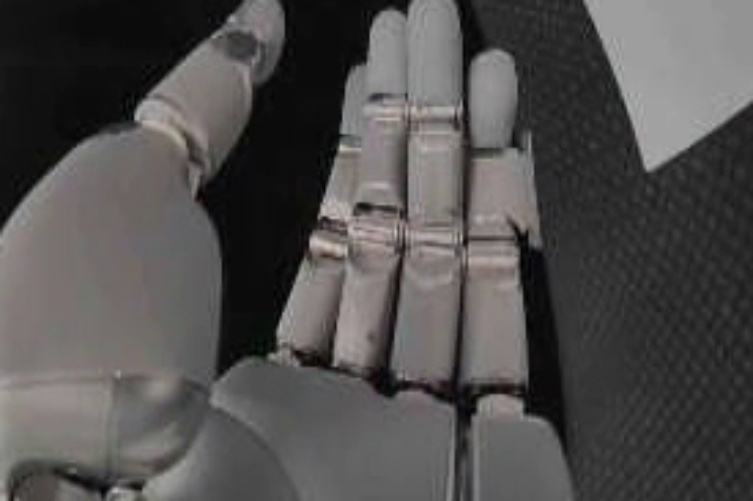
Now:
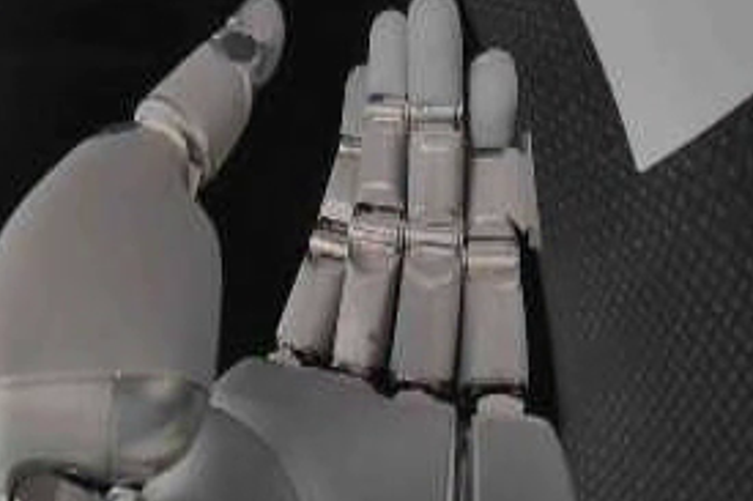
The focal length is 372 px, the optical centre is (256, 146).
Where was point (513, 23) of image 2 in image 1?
[518, 19]
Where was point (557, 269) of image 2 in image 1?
[561, 269]
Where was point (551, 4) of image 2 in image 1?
[557, 0]
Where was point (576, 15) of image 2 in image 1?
[582, 11]
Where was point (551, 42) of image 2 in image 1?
[557, 39]
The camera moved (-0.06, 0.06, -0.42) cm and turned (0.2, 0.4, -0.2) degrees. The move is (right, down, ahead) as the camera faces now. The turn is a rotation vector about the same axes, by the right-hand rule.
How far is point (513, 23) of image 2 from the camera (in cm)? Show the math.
In image 1: (518, 19)
Lens distortion: too large to triangulate
Depth: about 25.9 cm
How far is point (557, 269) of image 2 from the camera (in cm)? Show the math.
In image 1: (561, 269)
Lens distortion: too large to triangulate
Depth: about 23.4 cm
